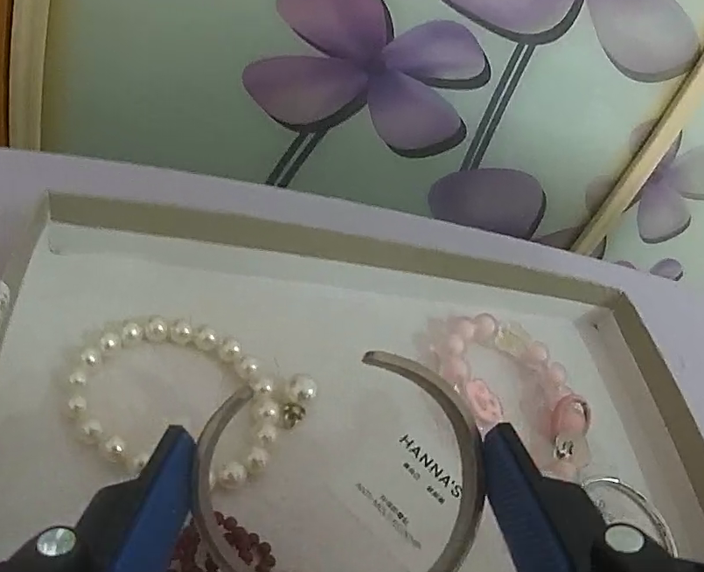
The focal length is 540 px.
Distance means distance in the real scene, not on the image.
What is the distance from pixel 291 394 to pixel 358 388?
1.17 inches

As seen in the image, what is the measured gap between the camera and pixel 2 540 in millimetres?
113

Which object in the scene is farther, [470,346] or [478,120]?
[478,120]

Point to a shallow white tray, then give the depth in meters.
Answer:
(642, 347), 0.261 meters

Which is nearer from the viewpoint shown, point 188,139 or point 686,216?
point 188,139

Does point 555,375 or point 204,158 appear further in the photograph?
point 204,158

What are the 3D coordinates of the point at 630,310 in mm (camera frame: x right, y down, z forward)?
(157, 13, 273)

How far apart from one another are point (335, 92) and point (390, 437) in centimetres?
48.5

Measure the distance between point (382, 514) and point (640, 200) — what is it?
0.850m

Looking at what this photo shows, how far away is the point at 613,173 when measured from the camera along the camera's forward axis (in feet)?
2.395

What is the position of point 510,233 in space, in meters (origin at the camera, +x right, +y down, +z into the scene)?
(0.241, -0.080, 0.791)

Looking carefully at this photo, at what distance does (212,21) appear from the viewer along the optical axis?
0.500 m

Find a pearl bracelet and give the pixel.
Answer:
(135, 336)

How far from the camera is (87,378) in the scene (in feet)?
0.522

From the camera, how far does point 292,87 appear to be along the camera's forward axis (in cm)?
57.3

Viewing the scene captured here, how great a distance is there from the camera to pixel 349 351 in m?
0.211

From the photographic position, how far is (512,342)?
246 mm

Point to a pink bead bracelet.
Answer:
[528, 358]

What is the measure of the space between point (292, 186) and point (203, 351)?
51.1cm

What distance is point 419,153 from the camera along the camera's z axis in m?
0.665
